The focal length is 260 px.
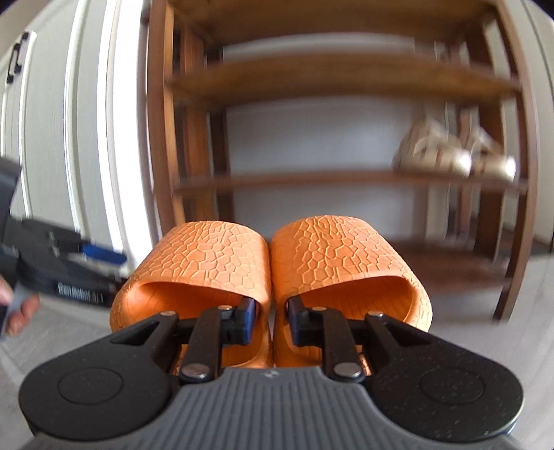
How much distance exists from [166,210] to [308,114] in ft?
1.260

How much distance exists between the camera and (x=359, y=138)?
0.558 meters

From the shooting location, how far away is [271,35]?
1.445ft

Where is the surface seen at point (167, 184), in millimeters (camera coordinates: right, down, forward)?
(-211, -98, 453)

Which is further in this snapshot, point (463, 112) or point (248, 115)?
point (248, 115)

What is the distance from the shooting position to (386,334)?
7.2 centimetres

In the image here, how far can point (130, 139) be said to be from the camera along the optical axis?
0.412 meters

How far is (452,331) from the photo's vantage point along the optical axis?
42.9 centimetres

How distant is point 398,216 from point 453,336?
0.324 metres

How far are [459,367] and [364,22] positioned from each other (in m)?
0.582

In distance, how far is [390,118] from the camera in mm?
530

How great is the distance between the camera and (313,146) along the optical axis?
1.901ft

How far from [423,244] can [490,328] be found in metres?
0.278

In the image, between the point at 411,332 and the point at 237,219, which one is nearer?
the point at 411,332

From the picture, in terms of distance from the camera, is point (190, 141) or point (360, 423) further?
point (190, 141)

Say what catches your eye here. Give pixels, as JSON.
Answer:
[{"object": "orange slippers", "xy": [266, 275]}, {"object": "rack", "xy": [332, 180]}]

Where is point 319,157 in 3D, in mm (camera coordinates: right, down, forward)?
(97, -186, 585)

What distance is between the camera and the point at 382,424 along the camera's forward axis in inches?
1.50
